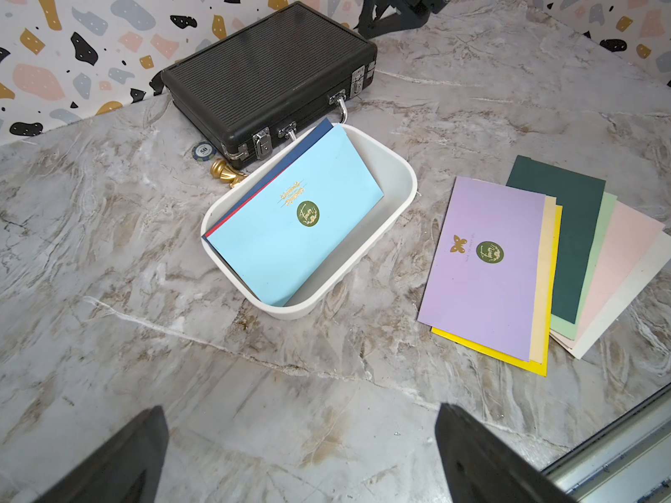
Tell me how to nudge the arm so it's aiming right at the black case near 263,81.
Jog 0.056 m to the left and 0.123 m up.

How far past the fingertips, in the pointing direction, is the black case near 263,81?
Around 0.419 m forward.

